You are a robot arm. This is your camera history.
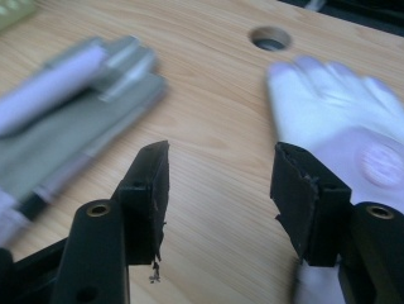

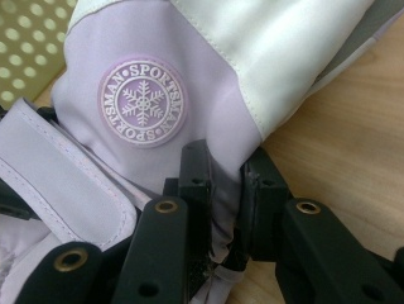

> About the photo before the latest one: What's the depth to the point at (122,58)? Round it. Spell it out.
twenty-six centimetres
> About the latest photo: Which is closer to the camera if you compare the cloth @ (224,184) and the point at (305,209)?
the point at (305,209)
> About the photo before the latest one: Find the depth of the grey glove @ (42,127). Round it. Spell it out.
twenty centimetres
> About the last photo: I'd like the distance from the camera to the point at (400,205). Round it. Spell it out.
thirteen centimetres
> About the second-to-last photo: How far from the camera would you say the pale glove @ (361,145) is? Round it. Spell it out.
eighteen centimetres
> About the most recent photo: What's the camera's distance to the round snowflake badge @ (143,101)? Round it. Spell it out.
eight centimetres
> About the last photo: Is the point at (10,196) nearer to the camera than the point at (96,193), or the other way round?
the point at (96,193)
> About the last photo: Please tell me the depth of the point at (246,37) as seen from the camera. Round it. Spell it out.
eight centimetres
